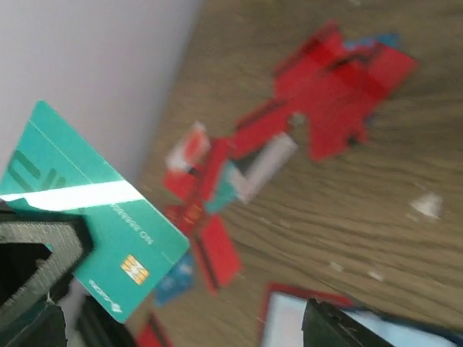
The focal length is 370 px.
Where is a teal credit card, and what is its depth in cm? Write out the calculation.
Pixel: (54, 173)
Edges: (16, 148), (156, 283)
Span in the image = √((156 - 16)² + (283 - 148)²) = 194 px
True span ≈ 8.4 cm
Depth = focal length · true span / span in the image = 370 · 8.4 / 194 = 16.0 cm
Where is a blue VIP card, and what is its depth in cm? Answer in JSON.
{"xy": [177, 281], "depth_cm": 46.8}
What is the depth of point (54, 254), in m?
0.155
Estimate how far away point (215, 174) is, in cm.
47.0
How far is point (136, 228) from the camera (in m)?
0.146
